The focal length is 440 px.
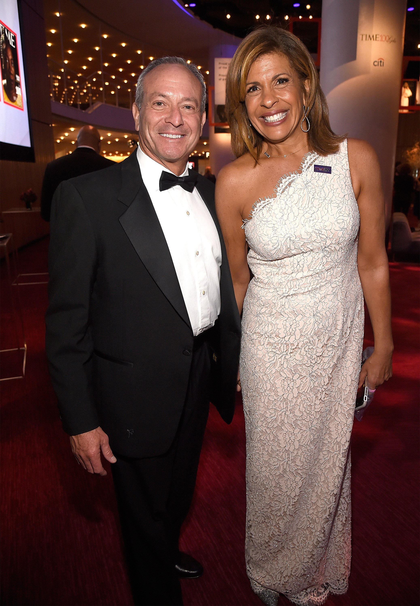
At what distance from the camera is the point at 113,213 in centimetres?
132

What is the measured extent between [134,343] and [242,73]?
1.07 metres

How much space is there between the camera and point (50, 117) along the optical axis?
1091 cm

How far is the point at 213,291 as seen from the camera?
1551 mm

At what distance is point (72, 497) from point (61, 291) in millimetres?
1639

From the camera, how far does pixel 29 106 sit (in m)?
5.48

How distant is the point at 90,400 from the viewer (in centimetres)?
136

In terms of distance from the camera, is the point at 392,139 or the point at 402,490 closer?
the point at 402,490

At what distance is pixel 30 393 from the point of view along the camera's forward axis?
3.62 metres

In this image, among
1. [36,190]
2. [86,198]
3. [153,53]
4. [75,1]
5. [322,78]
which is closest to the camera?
[86,198]

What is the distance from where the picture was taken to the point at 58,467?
2.69m

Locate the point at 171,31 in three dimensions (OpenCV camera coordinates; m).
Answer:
(-1.32, -9.31, 14.91)

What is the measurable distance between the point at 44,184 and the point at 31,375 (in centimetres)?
171

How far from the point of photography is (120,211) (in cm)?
133

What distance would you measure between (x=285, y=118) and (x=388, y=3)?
5869 millimetres

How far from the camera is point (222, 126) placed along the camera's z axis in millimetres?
12156

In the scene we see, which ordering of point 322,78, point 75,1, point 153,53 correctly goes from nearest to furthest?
point 322,78 → point 75,1 → point 153,53

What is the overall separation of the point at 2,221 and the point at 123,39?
14.6 metres

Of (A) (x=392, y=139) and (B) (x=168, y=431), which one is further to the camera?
(A) (x=392, y=139)

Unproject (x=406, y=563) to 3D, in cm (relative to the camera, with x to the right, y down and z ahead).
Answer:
(88, 117, 196)

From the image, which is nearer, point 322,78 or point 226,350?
point 226,350

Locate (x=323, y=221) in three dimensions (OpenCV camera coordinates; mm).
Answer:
(404, -290, 1549)

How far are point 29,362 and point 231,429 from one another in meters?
2.24
